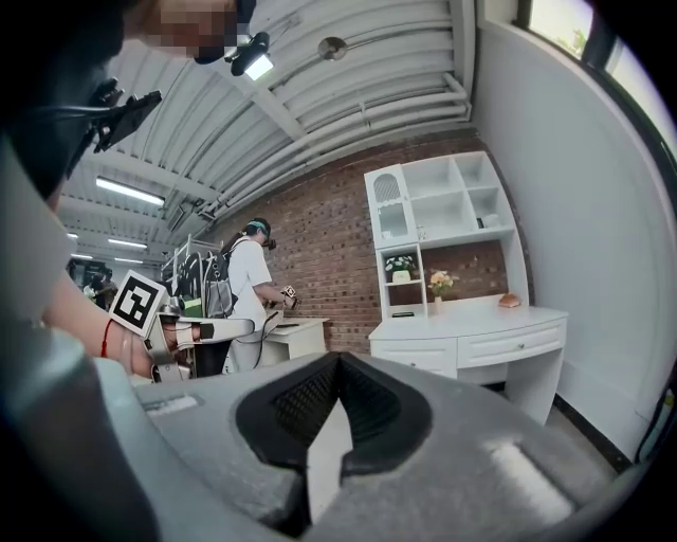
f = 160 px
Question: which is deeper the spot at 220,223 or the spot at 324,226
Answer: The spot at 220,223

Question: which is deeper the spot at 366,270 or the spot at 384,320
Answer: The spot at 366,270

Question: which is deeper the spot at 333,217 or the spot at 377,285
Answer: The spot at 333,217

